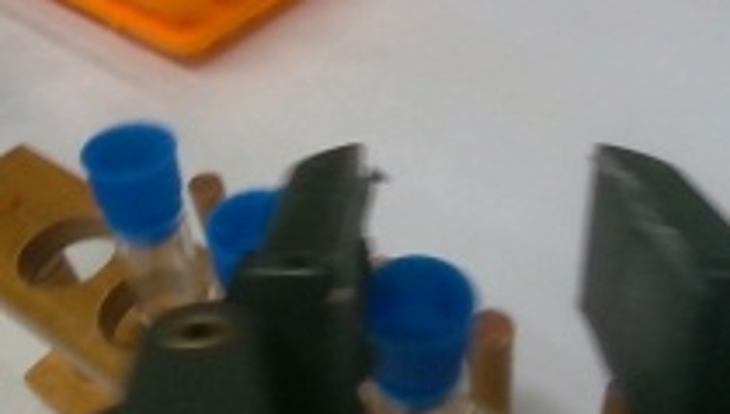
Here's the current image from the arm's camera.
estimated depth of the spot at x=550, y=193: 29 cm.
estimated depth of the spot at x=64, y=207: 19 cm.
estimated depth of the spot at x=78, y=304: 16 cm.
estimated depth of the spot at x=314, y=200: 9 cm.
